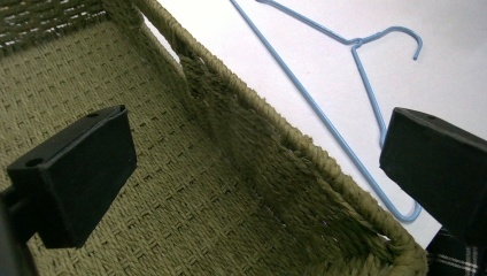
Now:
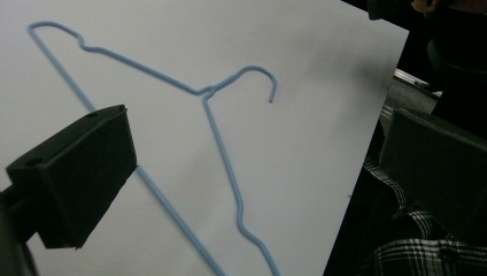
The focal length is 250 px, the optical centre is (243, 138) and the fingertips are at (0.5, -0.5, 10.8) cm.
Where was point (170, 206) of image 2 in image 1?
[326, 118]
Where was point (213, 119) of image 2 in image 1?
[361, 64]
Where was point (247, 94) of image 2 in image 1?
[392, 50]
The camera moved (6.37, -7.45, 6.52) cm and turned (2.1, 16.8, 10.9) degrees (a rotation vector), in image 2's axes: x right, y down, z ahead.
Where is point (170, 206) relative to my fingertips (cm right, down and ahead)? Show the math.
In image 1: (326, 118)
Lens distortion: small
Without the rotation = (326, 118) rotated by (-2.1, -16.8, -10.9) degrees = (246, 120)
Disparity in y = 120 − 206 = -86 px
Pixels from centre = 120 − 138 = -18 px
Depth = (focal length × move down − pixels from centre × move ahead) / disparity = (250 × (-7.45) − (-18) × 6.52) / (-86) = (-1862.5 − (-117.36)) / (-86) = -1745.14 / (-86) = 20.3 cm
Right of the camera = (x − centre x) × depth / focal length = (170 − 243) × 20.3 / 250 = -5.9 cm
Down from the camera = (y − centre y) × depth / focal length = (206 − 138) × 20.3 / 250 = 5.5 cm
From the fingertips = (right, down, depth) − fingertips = (-5.9, 5.5, 20.3) − (0.5, -0.5, 10.8) = (-6.4, 6.0, 9.5) cm
Is that point where the fingertips would close? no
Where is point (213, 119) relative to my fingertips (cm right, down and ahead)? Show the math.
In image 1: (361, 64)
Lens distortion: small
Without the rotation = (361, 64) rotated by (-2.1, -16.8, -10.9) degrees = (266, 67)
Disparity in x = 266 − 213 = 53 px
Pixels from centre = 266 − 243 = 23 px
Depth = (focal length × move right − pixels from centre × move ahead) / disparity = (250 × 6.37 − 23 × 6.52) / 53 = (1592.5 − 149.96) / 53 = 1442.54 / 53 = 27.2 cm
Right of the camera = (x − centre x) × depth / focal length = (213 − 243) × 27.2 / 250 = -3.3 cm
Down from the camera = (y − centre y) × depth / focal length = (119 − 138) × 27.2 / 250 = -2.1 cm
From the fingertips = (right, down, depth) − fingertips = (-3.3, -2.1, 27.2) − (0.5, -0.5, 10.8) = (-3.8, -1.6, 16.4) cm
Is that point where the fingertips would close? no
